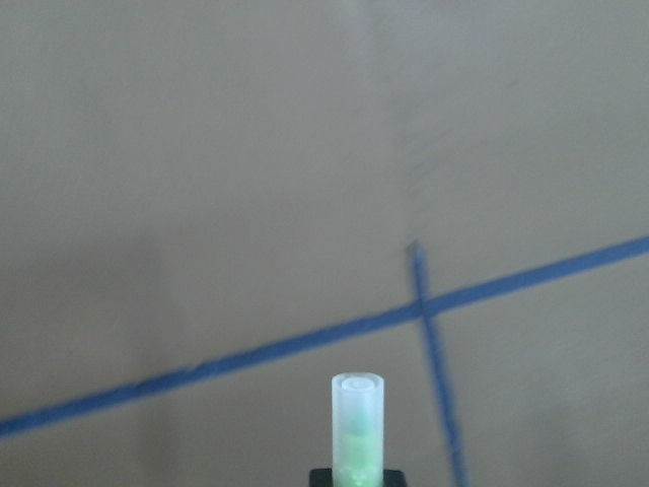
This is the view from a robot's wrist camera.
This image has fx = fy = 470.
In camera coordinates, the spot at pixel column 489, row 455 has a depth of 11 inches.
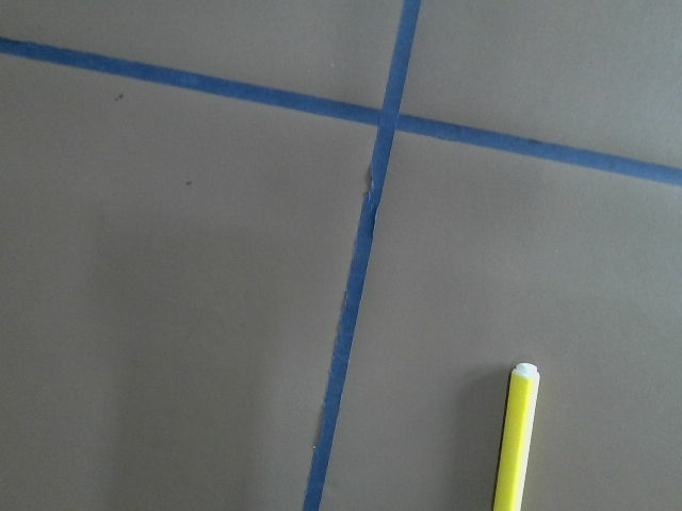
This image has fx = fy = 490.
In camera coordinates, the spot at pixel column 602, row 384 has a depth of 12 inches.
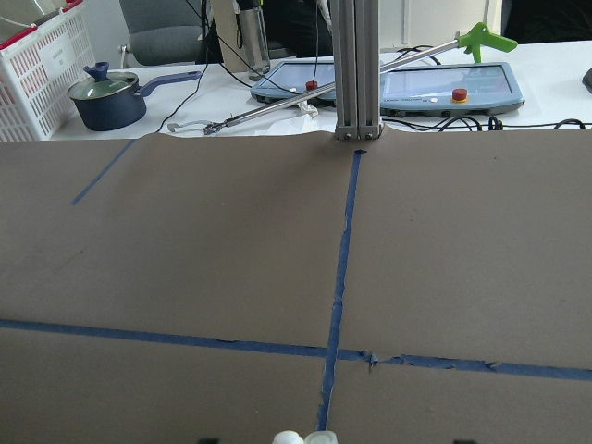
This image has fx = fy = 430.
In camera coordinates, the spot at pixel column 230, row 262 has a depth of 19 inches.
